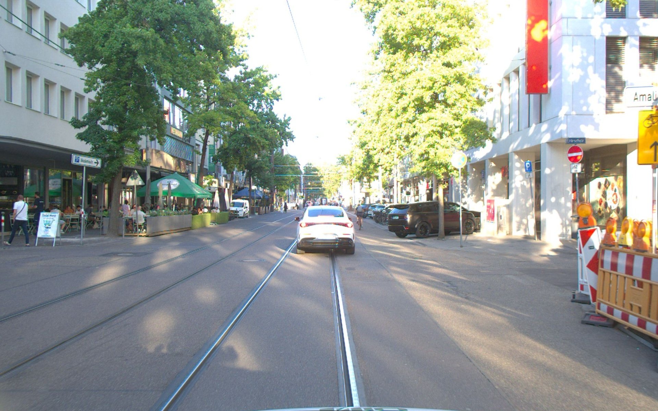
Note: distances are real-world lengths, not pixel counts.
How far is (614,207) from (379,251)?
1217 cm

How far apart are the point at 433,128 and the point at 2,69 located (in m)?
18.7

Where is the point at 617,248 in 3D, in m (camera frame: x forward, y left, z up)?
(8.49, -4.34, -0.67)

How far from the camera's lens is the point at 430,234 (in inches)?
1138

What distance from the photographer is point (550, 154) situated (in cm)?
2221

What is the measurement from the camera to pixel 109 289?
10.3 m

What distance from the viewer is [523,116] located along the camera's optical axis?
24988 millimetres

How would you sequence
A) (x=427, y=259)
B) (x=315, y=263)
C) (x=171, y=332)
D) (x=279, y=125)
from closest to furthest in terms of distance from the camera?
(x=171, y=332), (x=315, y=263), (x=427, y=259), (x=279, y=125)

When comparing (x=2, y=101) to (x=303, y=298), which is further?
(x=2, y=101)

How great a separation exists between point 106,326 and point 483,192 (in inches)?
1169

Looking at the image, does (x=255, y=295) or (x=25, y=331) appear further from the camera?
(x=255, y=295)

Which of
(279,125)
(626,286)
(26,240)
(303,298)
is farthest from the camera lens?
(279,125)

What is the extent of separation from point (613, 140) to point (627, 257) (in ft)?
54.8

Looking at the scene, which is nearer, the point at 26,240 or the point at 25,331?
the point at 25,331

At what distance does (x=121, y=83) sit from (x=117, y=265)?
41.2 ft

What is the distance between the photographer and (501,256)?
1707cm

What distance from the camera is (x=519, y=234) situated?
26181mm

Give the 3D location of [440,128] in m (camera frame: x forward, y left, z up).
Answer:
(25.47, -4.89, 3.22)

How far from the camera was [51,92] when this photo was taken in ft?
92.2

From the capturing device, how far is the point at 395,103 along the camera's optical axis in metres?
26.5

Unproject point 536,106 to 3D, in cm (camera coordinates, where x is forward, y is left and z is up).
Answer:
(2363, -864, 391)

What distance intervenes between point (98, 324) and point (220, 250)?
1161 centimetres

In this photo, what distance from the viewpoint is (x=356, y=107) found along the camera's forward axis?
55.7 metres
